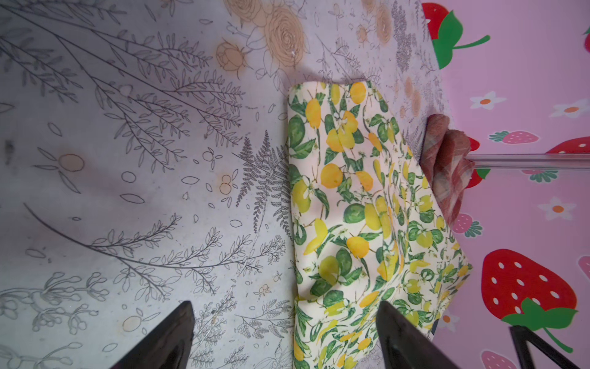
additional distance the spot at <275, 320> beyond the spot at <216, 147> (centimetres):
6
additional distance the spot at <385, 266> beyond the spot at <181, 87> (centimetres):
8
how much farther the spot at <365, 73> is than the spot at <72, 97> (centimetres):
15
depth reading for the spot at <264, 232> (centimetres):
18
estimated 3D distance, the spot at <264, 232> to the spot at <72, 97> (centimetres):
14
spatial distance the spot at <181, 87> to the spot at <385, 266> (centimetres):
22
